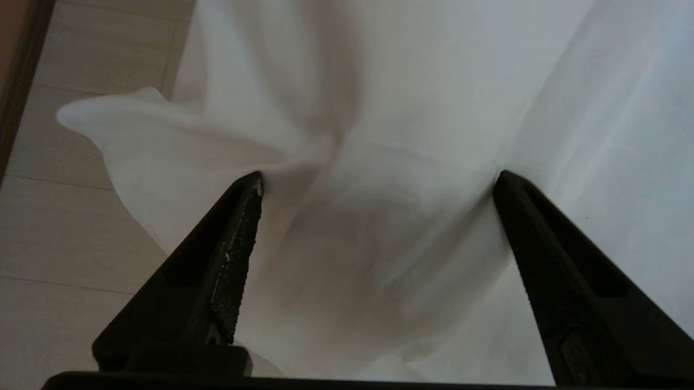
Query: Say the depth of the surface at (20, 266). Use cm. Reply in plain English.
Result: From where the picture was taken, the surface at (20, 266) is about 67.7 centimetres away.
Query: Say the depth of the surface at (4, 286). Use cm. Reply in plain English.
Result: From where the picture was taken, the surface at (4, 286) is about 66.9 centimetres away.
Query: Say the depth of the surface at (18, 294). Use cm. Reply in plain English.
Result: From where the picture was taken, the surface at (18, 294) is about 66.9 centimetres away.
